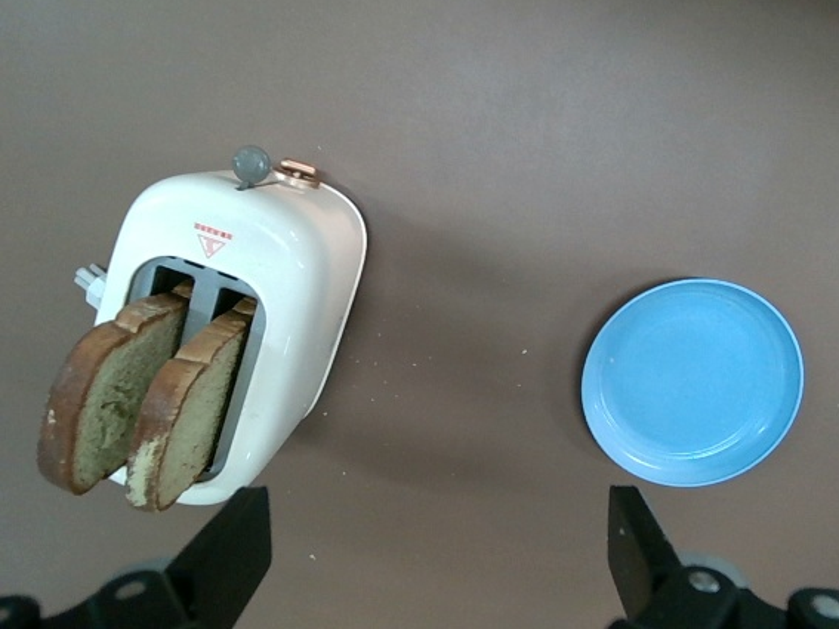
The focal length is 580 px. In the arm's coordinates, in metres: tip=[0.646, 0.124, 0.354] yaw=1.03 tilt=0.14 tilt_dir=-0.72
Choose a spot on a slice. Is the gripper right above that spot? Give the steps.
Slice: pixel (185, 400)
Where the gripper would land: (477, 258)
Gap right in the image ≈ -0.151 m
Gap up in the image ≈ -0.031 m
Image right, in the arm's axes = (cos(yaw), sin(yaw)) = (cos(1.03), sin(1.03)) = (0.515, 0.857)
Image up, in the arm's axes = (-sin(yaw), cos(yaw)) = (-0.857, 0.515)
Move = gap right * image right + gap up * image up = -0.151 * (0.515, 0.857) + (-0.031) * (-0.857, 0.515) = (-0.051, -0.145) m
Target = tip + move = (0.646, 0.124) + (-0.051, -0.145) = (0.595, -0.021) m
Distance to move = sqrt((-0.051)^2 + (-0.145)^2) = 0.154 m
Lined up (within 0.02 m)? 0.154 >= 0.02, so no
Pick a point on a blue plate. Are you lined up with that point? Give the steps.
Blue plate: pixel (691, 376)
Where the gripper would land: (477, 258)
Gap right in the image ≈ 0.198 m
Gap up in the image ≈ -0.114 m
Image right, in the arm's axes = (cos(yaw), sin(yaw)) = (cos(1.03), sin(1.03)) = (0.515, 0.857)
Image up, in the arm's axes = (-sin(yaw), cos(yaw)) = (-0.857, 0.515)
Move = gap right * image right + gap up * image up = 0.198 * (0.515, 0.857) + (-0.114) * (-0.857, 0.515) = (0.200, 0.111) m
Target = tip + move = (0.646, 0.124) + (0.200, 0.111) = (0.846, 0.235) m
Distance to move = sqrt(0.200^2 + 0.111^2) = 0.229 m
Lined up (within 0.02 m)? 0.229 >= 0.02, so no
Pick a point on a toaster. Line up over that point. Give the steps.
Toaster: pixel (277, 237)
Where the gripper would land: (477, 258)
Gap right in the image ≈ -0.117 m
Gap up in the image ≈ 0.046 m
Image right, in the arm's axes = (cos(yaw), sin(yaw)) = (cos(1.03), sin(1.03)) = (0.515, 0.857)
Image up, in the arm's axes = (-sin(yaw), cos(yaw)) = (-0.857, 0.515)
Move = gap right * image right + gap up * image up = -0.117 * (0.515, 0.857) + 0.046 * (-0.857, 0.515) = (-0.100, -0.077) m
Target = tip + move = (0.646, 0.124) + (-0.100, -0.077) = (0.546, 0.047) m
Distance to move = sqrt((-0.100)^2 + (-0.077)^2) = 0.126 m
Lined up before the move (within 0.02 m)? 0.126 >= 0.02, so no
